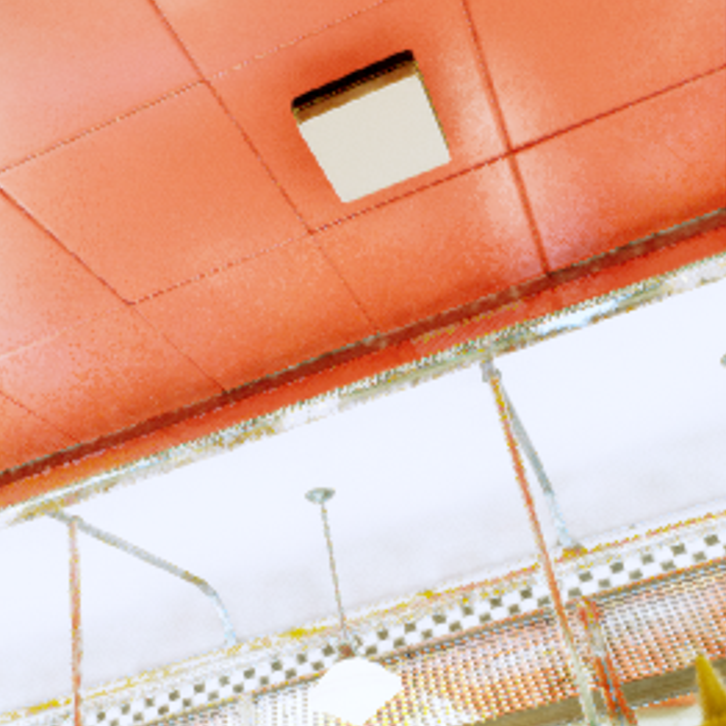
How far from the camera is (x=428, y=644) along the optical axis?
471cm

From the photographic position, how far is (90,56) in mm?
2230

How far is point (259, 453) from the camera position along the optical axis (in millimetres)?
3814

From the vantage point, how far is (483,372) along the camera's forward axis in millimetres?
3539

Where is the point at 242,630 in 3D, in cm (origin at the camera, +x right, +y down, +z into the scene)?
(-70, 157, 505)

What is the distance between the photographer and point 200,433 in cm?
347

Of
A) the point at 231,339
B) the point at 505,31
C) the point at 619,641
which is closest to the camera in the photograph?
the point at 505,31

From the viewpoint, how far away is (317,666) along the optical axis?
4.90 m

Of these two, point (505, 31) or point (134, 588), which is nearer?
point (505, 31)

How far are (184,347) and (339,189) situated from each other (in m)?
0.99

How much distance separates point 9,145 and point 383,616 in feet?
10.7

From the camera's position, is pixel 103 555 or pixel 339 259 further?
pixel 103 555

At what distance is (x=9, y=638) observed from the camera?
5.18 m

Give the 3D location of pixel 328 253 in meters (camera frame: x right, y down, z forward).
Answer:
(-0.11, -0.35, 2.98)

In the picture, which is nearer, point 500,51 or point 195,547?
point 500,51

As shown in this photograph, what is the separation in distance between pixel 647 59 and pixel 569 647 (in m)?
1.88

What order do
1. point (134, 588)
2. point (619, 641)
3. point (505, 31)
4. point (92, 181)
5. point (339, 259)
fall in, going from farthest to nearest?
point (134, 588)
point (619, 641)
point (339, 259)
point (92, 181)
point (505, 31)

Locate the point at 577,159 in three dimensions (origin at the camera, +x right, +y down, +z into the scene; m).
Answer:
(0.67, -0.62, 2.82)

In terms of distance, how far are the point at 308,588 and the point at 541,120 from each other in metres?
3.16

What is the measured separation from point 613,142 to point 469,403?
1346mm

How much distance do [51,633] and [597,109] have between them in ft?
14.1

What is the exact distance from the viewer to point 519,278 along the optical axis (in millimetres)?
3282

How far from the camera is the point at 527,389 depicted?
12.4ft
